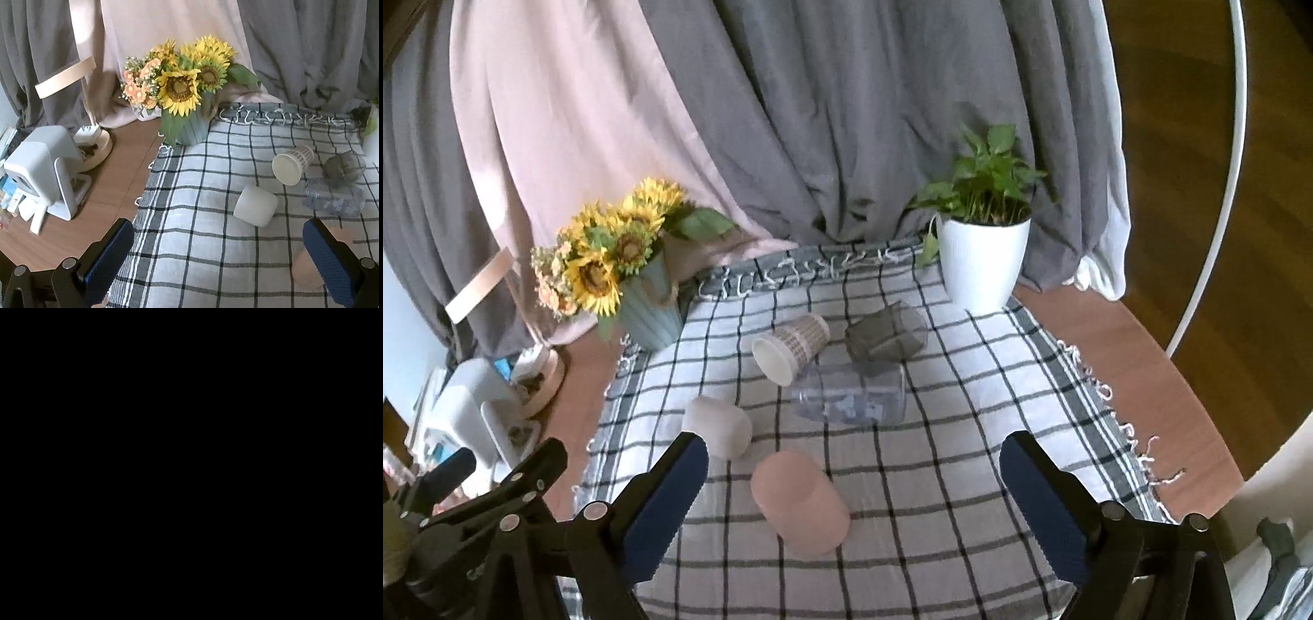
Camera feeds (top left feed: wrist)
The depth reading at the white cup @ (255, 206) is 326 millimetres.
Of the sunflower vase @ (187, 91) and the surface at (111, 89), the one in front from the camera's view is the sunflower vase @ (187, 91).
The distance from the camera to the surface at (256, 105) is 600 millimetres.
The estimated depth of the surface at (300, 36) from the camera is 416 millimetres.
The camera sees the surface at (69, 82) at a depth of 400 millimetres.
